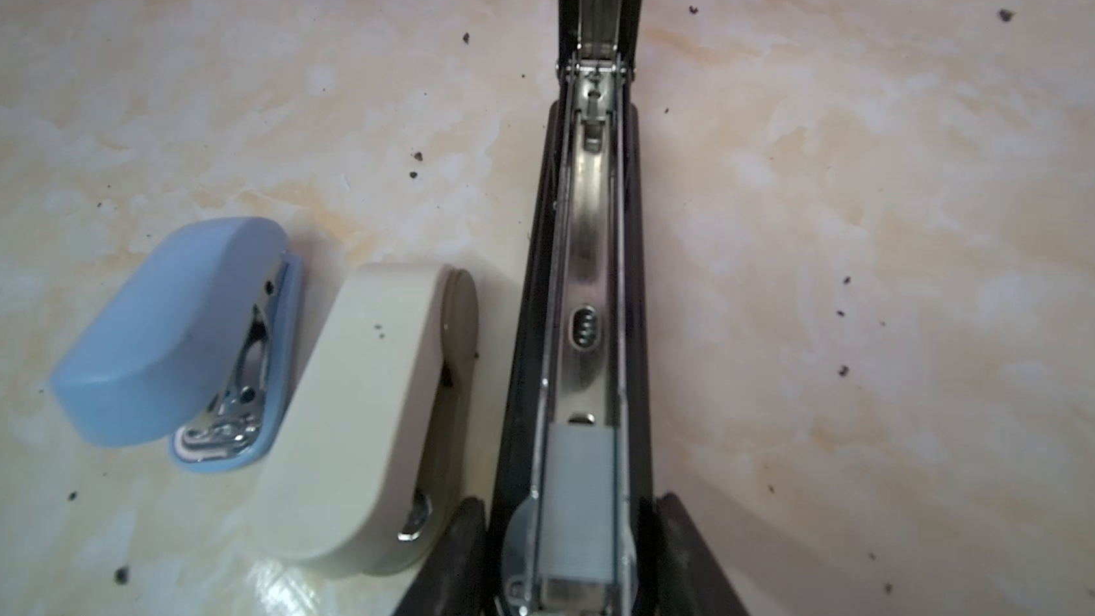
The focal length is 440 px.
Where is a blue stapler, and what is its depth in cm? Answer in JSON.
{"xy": [176, 364], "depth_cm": 9.1}
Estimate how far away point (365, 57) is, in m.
0.188
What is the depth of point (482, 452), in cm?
11.2
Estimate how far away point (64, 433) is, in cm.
12.1
